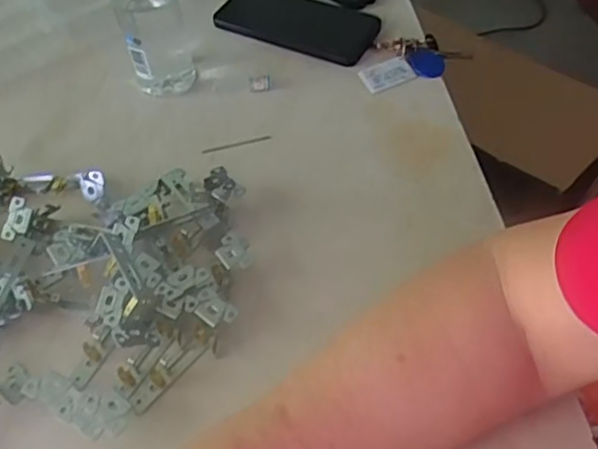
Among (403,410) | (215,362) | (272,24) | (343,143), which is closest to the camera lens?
(403,410)

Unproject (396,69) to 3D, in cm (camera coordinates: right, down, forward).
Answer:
(9.5, -15.0, 58.4)

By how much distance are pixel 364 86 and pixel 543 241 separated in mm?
280

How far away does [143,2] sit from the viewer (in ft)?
1.73

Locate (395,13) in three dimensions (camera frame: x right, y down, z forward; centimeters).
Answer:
(10.2, -22.3, 63.5)

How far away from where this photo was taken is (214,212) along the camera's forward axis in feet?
1.54

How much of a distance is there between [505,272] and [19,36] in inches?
21.30

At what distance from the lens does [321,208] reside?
0.49 meters

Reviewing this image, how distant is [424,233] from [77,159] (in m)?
0.30

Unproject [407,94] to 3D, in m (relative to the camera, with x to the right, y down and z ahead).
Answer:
(0.102, -0.122, 0.567)

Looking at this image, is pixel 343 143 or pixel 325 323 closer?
pixel 325 323

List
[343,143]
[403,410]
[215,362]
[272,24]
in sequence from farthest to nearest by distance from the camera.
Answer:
[272,24] > [343,143] > [215,362] > [403,410]

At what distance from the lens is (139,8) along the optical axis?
53.0 centimetres

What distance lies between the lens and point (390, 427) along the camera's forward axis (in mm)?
331

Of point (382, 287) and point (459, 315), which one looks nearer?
point (459, 315)

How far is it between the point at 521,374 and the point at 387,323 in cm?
8.2

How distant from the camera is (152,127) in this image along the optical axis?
0.55 m

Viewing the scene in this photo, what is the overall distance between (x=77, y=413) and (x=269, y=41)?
39.7cm

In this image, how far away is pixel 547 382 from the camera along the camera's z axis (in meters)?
0.36

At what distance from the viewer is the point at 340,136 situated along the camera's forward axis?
0.53 m

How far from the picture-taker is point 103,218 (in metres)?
0.47

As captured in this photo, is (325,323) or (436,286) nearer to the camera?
(436,286)

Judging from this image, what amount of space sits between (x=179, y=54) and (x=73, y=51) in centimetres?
12.2
